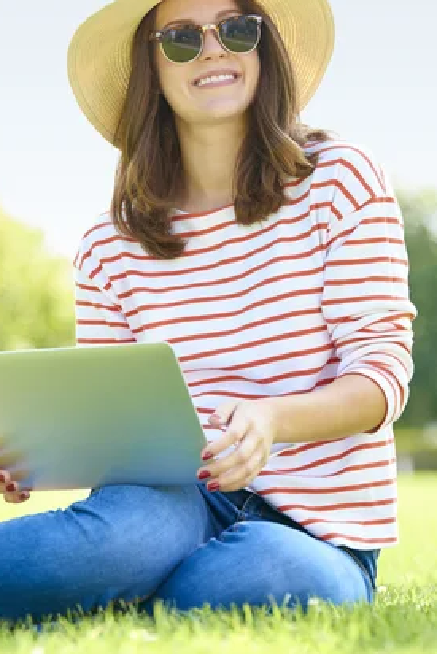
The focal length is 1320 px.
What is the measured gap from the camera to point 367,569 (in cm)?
357

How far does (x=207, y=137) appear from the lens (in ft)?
13.0

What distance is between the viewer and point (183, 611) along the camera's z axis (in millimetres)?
3156

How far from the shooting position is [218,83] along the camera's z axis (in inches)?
151

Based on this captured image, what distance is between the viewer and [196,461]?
10.5 ft

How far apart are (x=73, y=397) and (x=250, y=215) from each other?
831mm

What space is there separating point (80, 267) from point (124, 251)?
212 mm

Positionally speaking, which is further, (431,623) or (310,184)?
(310,184)

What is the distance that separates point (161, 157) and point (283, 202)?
559mm

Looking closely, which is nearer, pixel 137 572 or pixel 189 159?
pixel 137 572

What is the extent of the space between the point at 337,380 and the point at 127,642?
3.16 ft

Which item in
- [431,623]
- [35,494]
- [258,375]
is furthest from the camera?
[35,494]

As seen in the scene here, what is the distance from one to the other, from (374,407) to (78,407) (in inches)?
29.1

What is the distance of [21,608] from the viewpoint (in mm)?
3203

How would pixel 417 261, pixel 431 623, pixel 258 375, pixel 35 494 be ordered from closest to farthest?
pixel 431 623
pixel 258 375
pixel 35 494
pixel 417 261

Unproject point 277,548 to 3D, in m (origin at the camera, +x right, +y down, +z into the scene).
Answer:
(0.14, 0.53, 3.19)

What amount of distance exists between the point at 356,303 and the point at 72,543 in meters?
0.99

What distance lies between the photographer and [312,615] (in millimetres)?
2983

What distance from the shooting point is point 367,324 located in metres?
3.49

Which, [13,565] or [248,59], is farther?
[248,59]

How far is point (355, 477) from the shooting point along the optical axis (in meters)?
3.50

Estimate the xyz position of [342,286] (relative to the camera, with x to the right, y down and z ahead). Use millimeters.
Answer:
(330, -108, 3540)

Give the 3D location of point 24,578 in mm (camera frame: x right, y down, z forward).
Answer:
(-459, 596, 3137)
